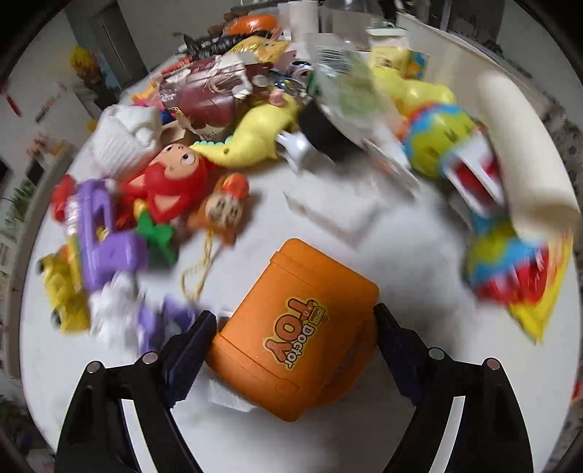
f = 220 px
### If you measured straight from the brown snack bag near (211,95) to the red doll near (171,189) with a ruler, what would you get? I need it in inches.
2.7 inches

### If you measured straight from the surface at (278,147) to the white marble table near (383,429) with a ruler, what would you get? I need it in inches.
7.4 inches

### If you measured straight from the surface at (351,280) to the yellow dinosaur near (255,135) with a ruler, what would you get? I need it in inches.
4.0 inches

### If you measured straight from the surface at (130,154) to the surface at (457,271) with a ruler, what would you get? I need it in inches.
9.2 inches

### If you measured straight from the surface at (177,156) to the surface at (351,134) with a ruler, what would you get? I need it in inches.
4.3 inches

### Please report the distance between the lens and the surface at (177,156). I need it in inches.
4.9 inches

